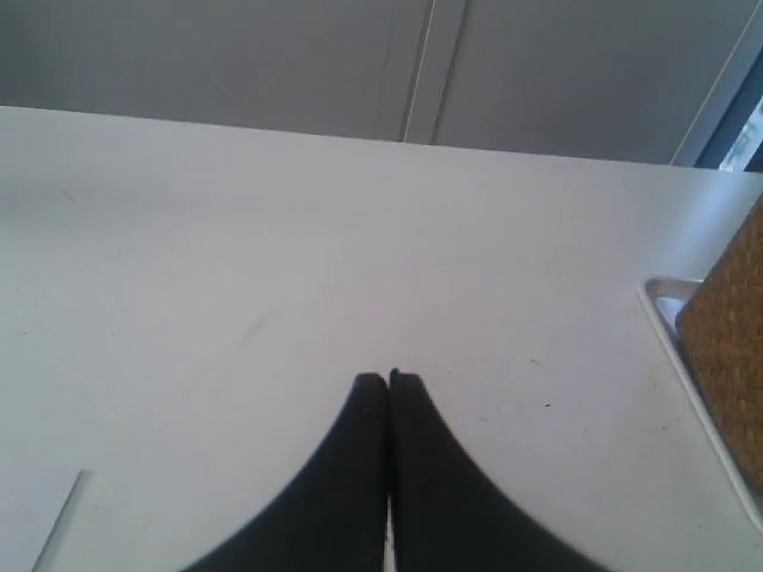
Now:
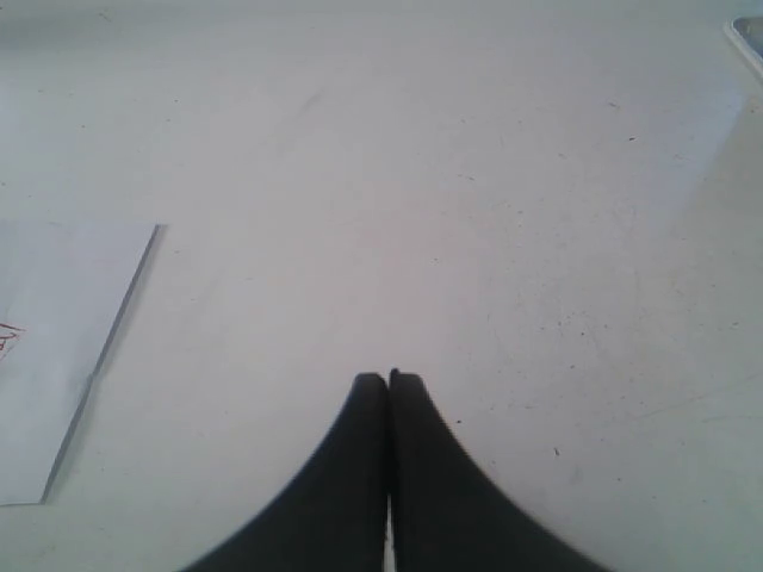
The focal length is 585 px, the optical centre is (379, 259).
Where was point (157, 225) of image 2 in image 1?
[78, 478]
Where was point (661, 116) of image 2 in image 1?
[570, 382]
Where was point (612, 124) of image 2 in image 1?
[526, 387]
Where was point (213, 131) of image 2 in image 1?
[154, 356]
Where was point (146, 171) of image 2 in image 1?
[77, 403]
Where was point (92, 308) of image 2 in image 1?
out of view
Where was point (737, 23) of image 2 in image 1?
[643, 285]
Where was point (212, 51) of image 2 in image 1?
[168, 254]
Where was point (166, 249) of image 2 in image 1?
[82, 511]
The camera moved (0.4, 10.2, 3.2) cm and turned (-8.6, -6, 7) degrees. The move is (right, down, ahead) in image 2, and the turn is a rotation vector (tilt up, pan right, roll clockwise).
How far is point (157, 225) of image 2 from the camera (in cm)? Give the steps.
Match in image 1: (78, 478)
Lens distortion: small
Corrected for the turn = (78, 478) rotated by (8.6, 6, -7) degrees = (184, 404)
Shift in y = 404 - 225 = 179 px
Pixels from centre = 404 - 259 = 145 px
Depth = (focal length * move down - pixels from centre * move ahead) / shift = (585 * 10.2 - 145 * 3.2) / 179 = (5967 - 464) / 179 = 5503 / 179 = 30.7 cm
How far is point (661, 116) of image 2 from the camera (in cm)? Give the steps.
Match in image 1: (570, 382)
Lens distortion: small
Corrected for the turn = (570, 382) rotated by (8.6, 6, -7) degrees = (645, 267)
Shift in y = 267 - 116 = 151 px
Pixels from centre = 267 - 259 = 8 px
Depth = (focal length * move down - pixels from centre * move ahead) / shift = (585 * 10.2 - 8 * 3.2) / 151 = (5967 - 25.6) / 151 = 5941.4 / 151 = 39.3 cm
